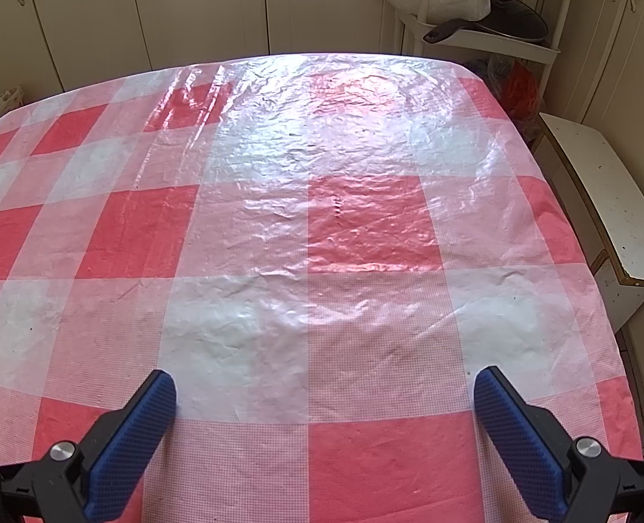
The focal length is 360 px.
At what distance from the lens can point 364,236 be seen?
15.1 cm

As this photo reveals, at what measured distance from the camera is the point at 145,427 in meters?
0.085

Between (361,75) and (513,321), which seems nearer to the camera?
(513,321)

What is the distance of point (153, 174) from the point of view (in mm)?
180

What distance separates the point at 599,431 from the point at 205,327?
0.155m

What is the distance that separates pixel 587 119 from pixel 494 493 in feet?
2.788

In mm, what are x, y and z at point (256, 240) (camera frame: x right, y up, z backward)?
(-27, 9, -151)

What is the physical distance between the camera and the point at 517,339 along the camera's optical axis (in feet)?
0.392

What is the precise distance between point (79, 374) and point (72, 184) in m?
0.127

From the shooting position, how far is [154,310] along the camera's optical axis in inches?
5.16

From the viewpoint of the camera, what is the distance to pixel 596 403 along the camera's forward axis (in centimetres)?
10.0

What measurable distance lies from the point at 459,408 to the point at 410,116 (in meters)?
0.169

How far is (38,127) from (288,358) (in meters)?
0.306

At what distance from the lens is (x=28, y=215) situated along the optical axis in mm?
167

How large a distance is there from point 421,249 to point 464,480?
0.300ft

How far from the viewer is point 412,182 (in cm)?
17.0

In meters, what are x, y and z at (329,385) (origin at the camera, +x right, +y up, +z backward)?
(0.002, -0.040, -0.114)

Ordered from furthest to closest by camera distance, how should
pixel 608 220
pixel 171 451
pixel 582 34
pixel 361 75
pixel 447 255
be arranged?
1. pixel 582 34
2. pixel 608 220
3. pixel 361 75
4. pixel 447 255
5. pixel 171 451

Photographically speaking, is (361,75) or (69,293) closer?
(69,293)

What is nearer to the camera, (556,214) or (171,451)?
(171,451)

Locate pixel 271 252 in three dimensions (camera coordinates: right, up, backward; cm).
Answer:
(-2.1, 0.4, -14.7)

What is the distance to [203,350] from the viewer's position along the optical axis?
4.78 inches

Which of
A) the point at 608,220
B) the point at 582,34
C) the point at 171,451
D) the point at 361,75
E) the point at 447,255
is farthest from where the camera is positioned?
the point at 582,34
